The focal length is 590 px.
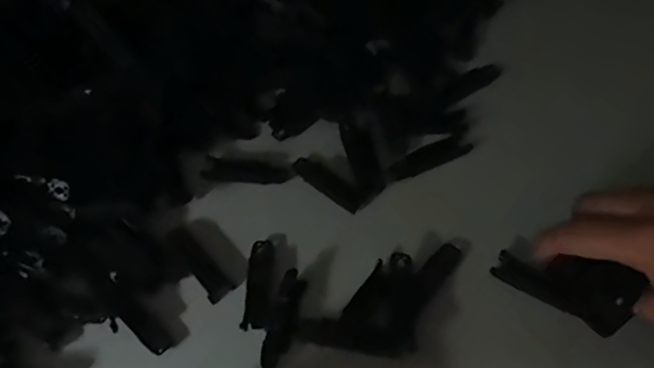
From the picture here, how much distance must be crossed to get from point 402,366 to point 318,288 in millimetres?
74

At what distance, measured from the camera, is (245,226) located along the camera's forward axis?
16.62 inches

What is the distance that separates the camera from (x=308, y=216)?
1.386 ft

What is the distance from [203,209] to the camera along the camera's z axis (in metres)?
0.433

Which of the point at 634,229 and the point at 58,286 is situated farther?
the point at 58,286

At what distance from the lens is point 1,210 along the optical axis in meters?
0.384

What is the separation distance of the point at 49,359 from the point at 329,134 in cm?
24.7

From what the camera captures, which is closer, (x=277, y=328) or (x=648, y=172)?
(x=277, y=328)

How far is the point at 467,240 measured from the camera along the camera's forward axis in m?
0.398

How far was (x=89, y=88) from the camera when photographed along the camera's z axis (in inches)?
17.50

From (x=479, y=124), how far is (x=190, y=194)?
227mm

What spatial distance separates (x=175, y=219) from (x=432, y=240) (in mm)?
183

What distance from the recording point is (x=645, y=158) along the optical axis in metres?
0.604

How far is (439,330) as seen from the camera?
1.184 feet

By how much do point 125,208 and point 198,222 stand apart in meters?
0.051

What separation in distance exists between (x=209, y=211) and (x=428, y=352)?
18.6cm

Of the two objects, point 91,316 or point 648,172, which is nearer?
point 91,316

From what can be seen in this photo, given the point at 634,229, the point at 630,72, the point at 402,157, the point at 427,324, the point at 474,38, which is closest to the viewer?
the point at 634,229

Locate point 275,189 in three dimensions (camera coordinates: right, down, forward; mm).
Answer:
(-39, 4, 439)

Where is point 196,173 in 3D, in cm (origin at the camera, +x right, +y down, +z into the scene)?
(-10.0, -0.8, 44.9)

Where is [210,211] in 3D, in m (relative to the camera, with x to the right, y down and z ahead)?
(-0.085, 0.020, 0.432)

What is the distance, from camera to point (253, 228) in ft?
1.381

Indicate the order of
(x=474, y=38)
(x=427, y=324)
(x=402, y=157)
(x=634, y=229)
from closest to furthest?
(x=634, y=229)
(x=427, y=324)
(x=402, y=157)
(x=474, y=38)
